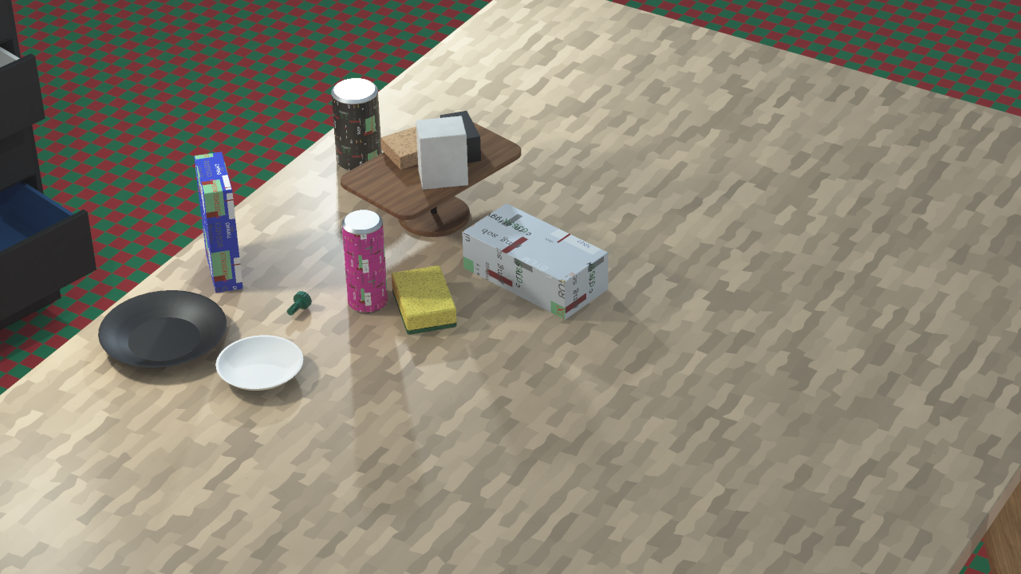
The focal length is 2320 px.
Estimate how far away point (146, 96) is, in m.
5.11
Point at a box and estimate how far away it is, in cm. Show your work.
Pixel: (535, 261)
Endpoints: (469, 227), (600, 293)
Apparent size = √((600 − 469)² + (293 − 227)²) = 147 px
Real size ≈ 19.8 cm
Distance = focal length × real size / apparent size = 2320 × 19.8 / 147 = 312.5 cm
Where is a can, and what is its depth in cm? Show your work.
Pixel: (364, 261)
Endpoints: (361, 210), (369, 312)
Apparent size = √((369 − 361)² + (312 − 210)²) = 102 px
Real size ≈ 14.0 cm
Distance = focal length × real size / apparent size = 2320 × 14.0 / 102 = 318.4 cm
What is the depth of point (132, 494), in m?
2.77
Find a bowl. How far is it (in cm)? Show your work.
Pixel: (259, 362)
Endpoints: (216, 363), (302, 363)
Apparent size = 302 − 216 = 86 px
Real size ≈ 11.0 cm
Distance = focal length × real size / apparent size = 2320 × 11.0 / 86 = 296.7 cm
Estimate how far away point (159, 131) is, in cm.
499.0
